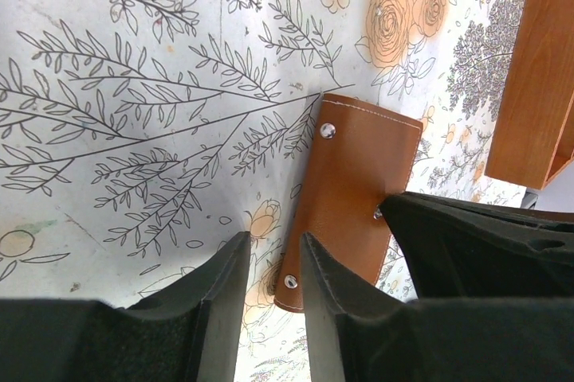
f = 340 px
* **remaining gripper advance to the small brown leather folding wallet:** 1.6 inches
* **the small brown leather folding wallet lateral offset from jaws:** Right: 1.7 inches
